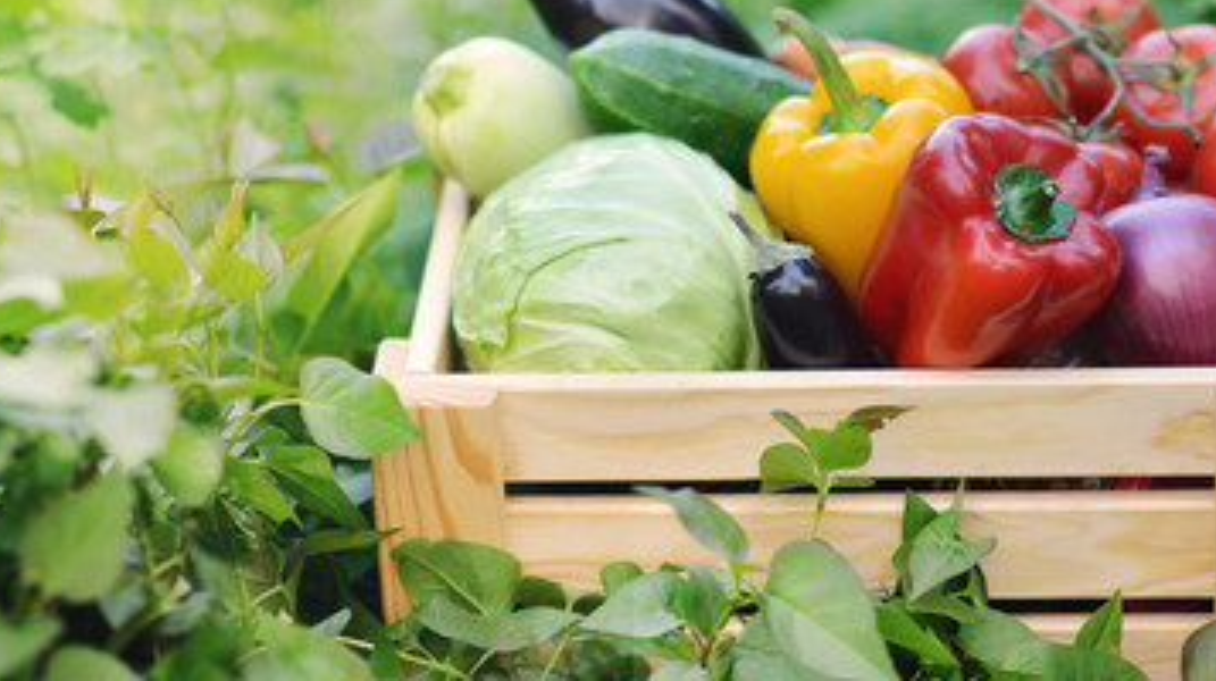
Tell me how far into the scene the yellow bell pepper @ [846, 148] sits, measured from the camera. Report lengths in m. Roughly 1.062 metres
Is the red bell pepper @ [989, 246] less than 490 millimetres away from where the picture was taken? No
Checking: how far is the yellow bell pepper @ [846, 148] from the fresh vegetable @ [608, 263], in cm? Roughly 13.2 centimetres
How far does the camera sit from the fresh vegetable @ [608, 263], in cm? Roughly 104.8 centimetres
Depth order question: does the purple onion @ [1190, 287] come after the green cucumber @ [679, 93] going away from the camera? No
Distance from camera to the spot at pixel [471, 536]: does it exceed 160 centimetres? No
